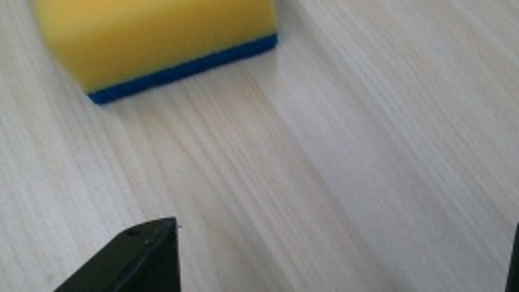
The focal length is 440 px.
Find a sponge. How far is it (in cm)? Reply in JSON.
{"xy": [151, 17], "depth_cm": 12.6}
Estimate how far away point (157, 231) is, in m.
0.086
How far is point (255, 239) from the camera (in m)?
0.139
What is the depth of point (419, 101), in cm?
15.2
